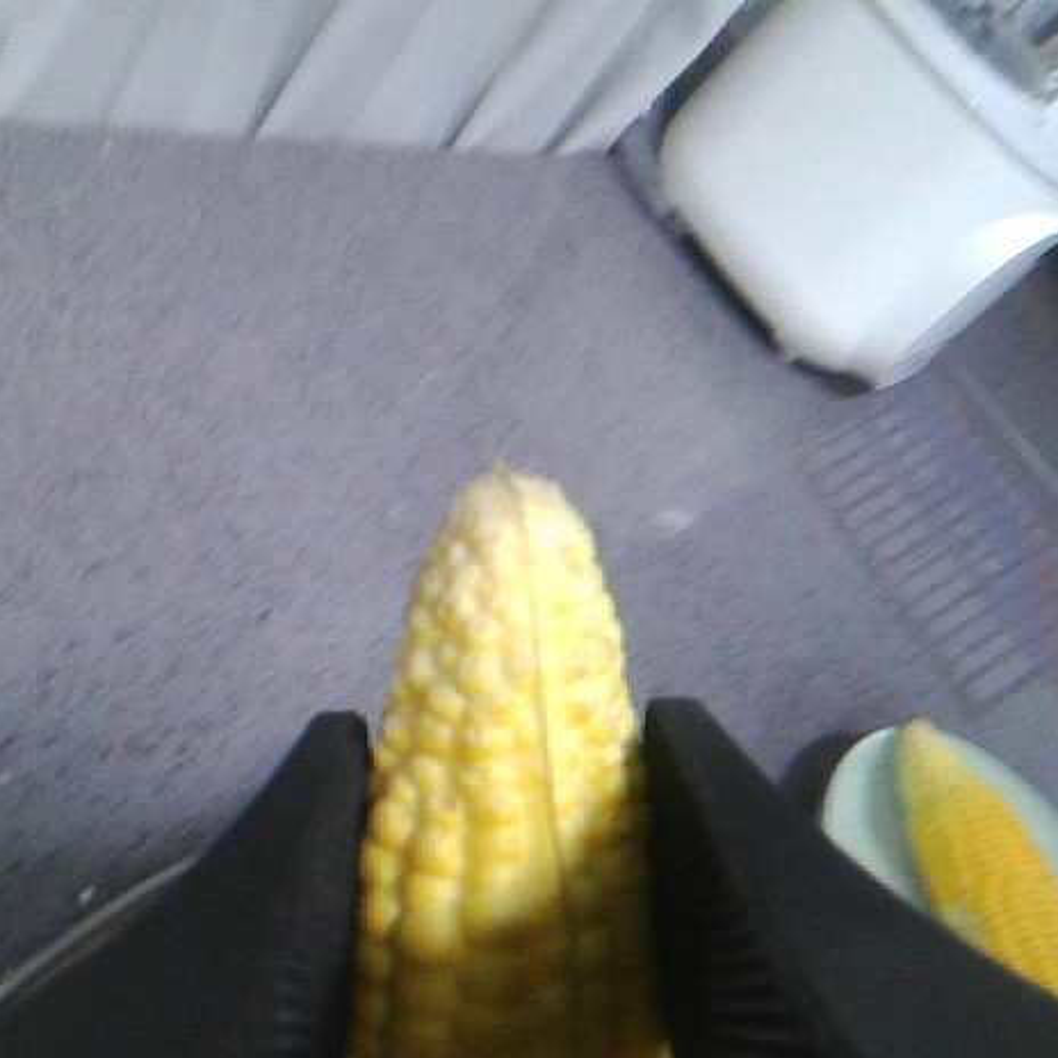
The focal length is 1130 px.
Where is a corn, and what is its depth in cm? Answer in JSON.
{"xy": [507, 979], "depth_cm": 8.5}
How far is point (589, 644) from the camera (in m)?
0.103
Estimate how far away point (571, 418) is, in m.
0.509
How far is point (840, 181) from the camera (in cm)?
60.1
